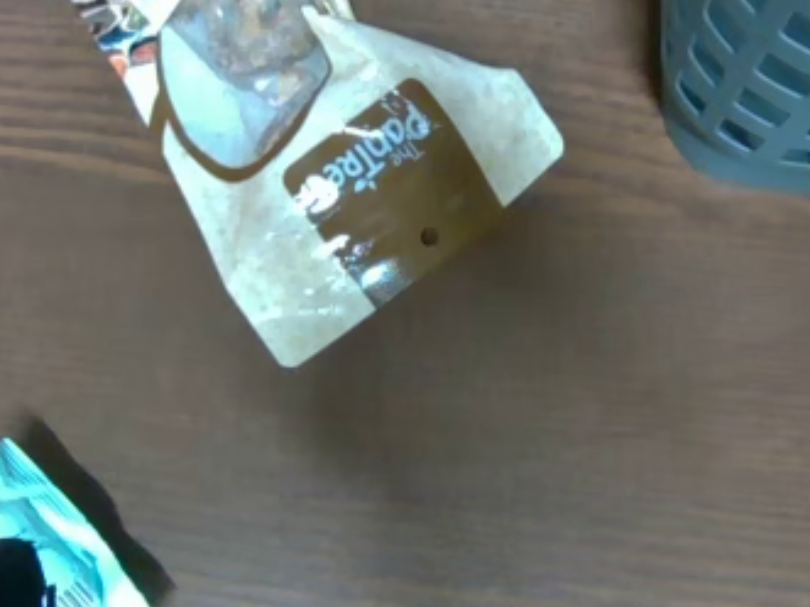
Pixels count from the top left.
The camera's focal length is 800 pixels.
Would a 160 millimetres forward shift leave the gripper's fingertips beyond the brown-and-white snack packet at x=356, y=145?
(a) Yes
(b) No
b
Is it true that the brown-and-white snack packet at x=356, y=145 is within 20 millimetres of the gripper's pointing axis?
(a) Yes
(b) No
b
